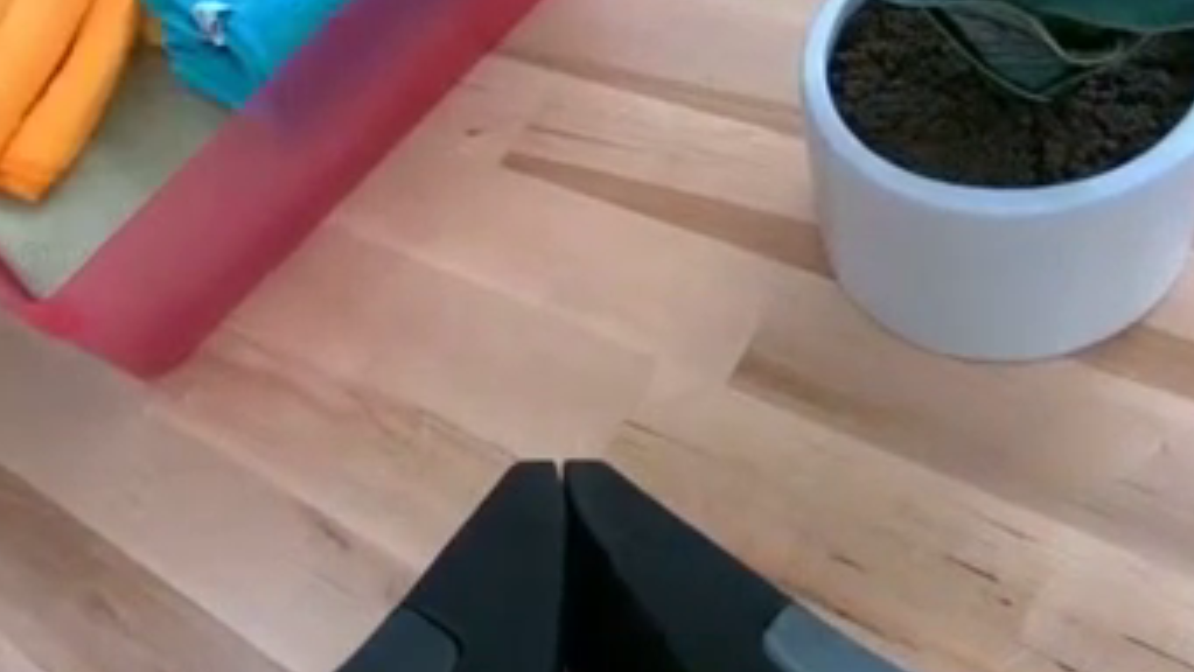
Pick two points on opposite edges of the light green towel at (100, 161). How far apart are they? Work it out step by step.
True size ~ 9.3 cm
Edges: (0, 262), (178, 84)
Apparent size = sqrt((178 - 0)**2 + (262 - 84)**2) = 252 px
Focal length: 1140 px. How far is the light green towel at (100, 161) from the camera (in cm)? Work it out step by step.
Depth = focal length * true size / apparent size = 1140 * 9.3 / 252 = 42.1 cm
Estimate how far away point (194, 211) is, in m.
0.377
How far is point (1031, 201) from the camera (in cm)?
25.2
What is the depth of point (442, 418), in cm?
36.1
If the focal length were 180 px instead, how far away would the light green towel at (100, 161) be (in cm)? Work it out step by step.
Depth = focal length * true size / apparent size = 180 * 9.3 / 252 = 6.6 cm
